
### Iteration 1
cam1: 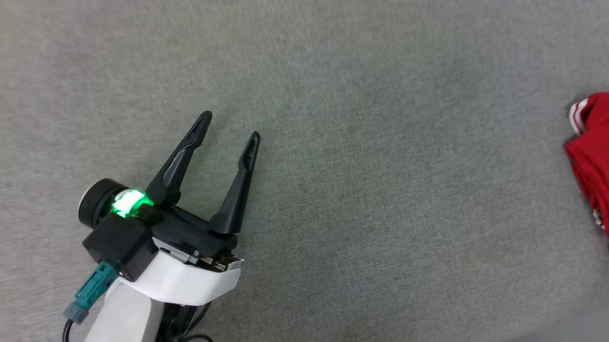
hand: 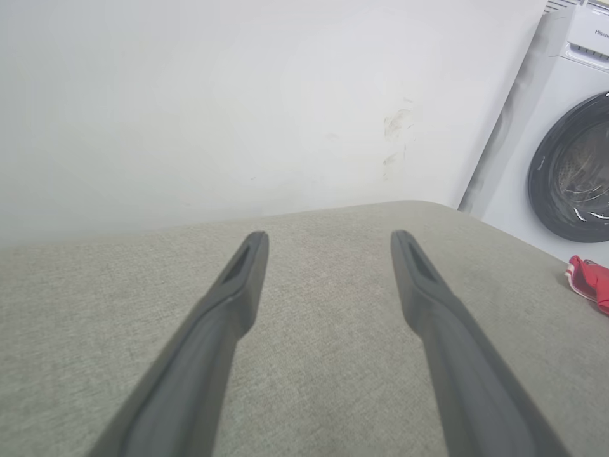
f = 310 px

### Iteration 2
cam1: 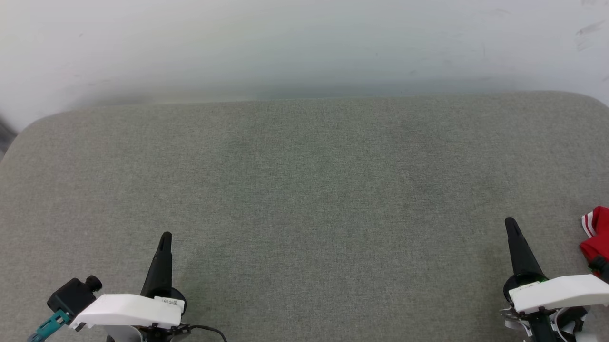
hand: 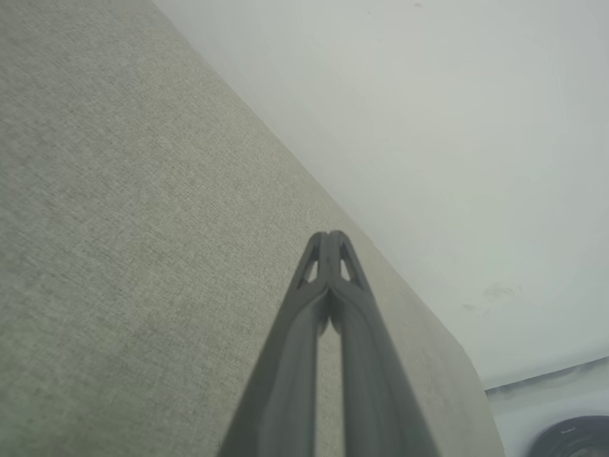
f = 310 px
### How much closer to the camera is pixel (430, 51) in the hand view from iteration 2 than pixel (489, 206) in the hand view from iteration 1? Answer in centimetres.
47.3 centimetres

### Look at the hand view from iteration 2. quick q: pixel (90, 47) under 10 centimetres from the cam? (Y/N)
N

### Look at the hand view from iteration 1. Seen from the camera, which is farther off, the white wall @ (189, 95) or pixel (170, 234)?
The white wall @ (189, 95)

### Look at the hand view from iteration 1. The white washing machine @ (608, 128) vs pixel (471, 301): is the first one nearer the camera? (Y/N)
N

